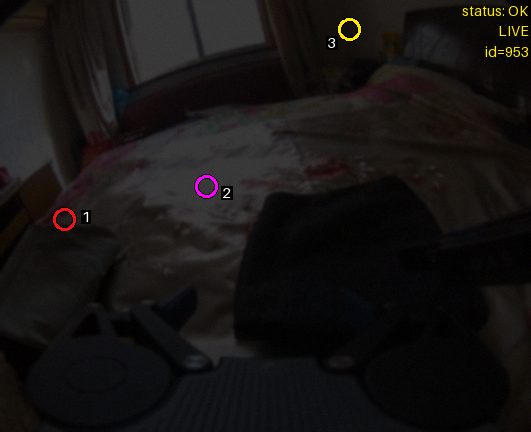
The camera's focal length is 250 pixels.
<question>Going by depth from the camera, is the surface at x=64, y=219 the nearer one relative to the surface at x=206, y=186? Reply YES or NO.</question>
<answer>NO.</answer>
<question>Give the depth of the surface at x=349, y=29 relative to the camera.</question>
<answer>~1.740 metres.</answer>
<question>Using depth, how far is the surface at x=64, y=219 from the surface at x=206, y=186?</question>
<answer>~0.524 metres.</answer>
